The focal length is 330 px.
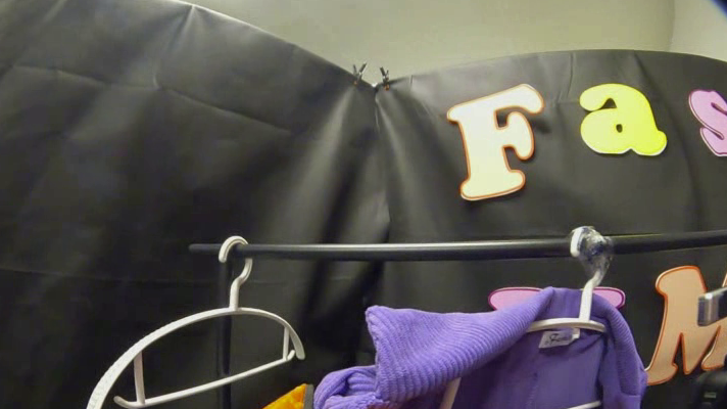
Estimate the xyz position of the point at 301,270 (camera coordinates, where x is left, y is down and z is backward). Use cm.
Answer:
(12.6, 15.4, -65.1)

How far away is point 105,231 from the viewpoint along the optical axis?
0.371m

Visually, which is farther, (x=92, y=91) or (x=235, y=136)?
(x=235, y=136)

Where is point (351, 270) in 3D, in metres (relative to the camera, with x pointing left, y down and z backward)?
(0.027, 0.181, -0.776)

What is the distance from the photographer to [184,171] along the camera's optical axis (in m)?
0.503

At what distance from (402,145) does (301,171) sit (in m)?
0.380

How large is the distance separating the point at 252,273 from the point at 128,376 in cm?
31.3

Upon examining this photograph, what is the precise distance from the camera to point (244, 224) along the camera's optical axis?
22.85 inches

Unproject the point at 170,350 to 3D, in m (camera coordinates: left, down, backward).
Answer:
(0.309, 0.264, -0.410)

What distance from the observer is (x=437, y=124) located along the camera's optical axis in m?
0.935

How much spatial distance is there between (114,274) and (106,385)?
30.2 centimetres

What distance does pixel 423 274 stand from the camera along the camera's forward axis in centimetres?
78.5

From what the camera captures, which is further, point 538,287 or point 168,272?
point 538,287

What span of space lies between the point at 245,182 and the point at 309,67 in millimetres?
481

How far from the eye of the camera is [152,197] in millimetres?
446

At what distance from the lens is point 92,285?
33.5cm

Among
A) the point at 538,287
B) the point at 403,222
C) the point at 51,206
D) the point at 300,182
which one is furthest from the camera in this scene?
the point at 403,222

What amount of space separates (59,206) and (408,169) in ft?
2.783

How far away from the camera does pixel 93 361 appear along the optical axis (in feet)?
0.990

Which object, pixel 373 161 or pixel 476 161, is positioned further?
pixel 373 161

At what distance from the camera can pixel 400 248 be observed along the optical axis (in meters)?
0.273

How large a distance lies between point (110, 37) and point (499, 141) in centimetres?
91.9

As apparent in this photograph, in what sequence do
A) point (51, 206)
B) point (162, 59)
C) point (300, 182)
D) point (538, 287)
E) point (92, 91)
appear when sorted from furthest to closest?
1. point (300, 182)
2. point (538, 287)
3. point (162, 59)
4. point (92, 91)
5. point (51, 206)
